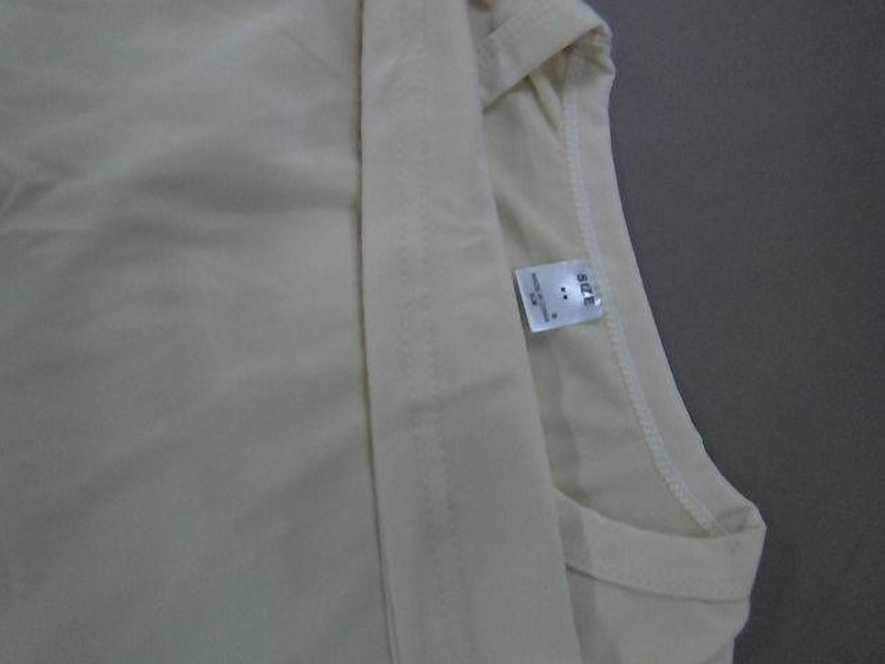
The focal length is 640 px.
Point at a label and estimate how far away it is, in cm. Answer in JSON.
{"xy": [560, 293], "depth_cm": 19.9}
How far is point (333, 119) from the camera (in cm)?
19.9
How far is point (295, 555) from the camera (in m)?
0.173
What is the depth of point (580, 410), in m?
0.197
